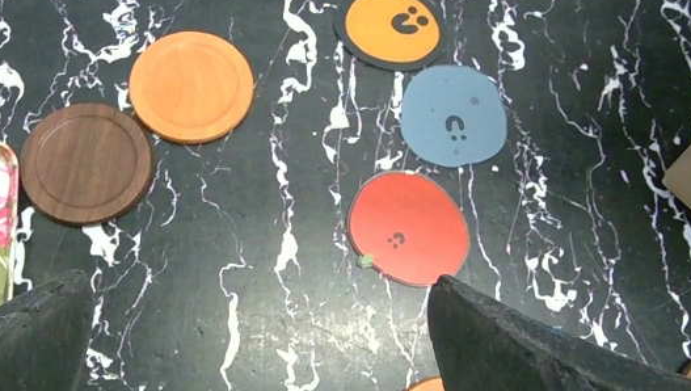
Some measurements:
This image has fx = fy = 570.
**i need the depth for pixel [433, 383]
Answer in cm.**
36.9 cm

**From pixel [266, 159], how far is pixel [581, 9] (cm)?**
30.2 cm

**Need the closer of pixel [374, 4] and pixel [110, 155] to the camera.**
pixel [110, 155]

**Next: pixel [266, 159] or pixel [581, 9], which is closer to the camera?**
pixel [266, 159]

